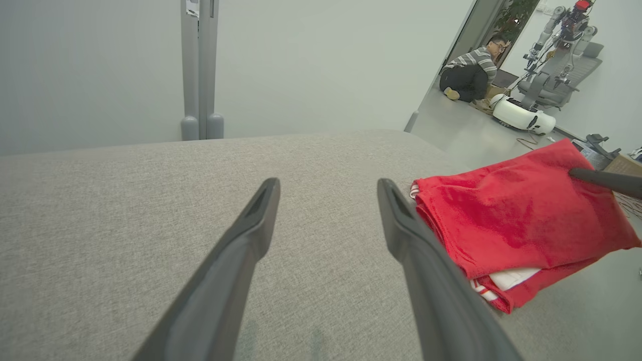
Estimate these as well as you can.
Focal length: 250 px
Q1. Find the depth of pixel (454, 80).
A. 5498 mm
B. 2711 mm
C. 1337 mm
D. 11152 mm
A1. B

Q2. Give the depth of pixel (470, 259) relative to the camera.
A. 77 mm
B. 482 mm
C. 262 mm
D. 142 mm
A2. C

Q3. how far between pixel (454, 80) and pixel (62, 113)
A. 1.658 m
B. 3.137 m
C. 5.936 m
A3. B

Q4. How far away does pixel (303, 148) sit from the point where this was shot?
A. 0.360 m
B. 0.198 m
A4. A

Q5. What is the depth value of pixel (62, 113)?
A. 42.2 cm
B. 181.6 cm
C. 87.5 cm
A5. A

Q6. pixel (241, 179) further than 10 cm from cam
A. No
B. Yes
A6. B

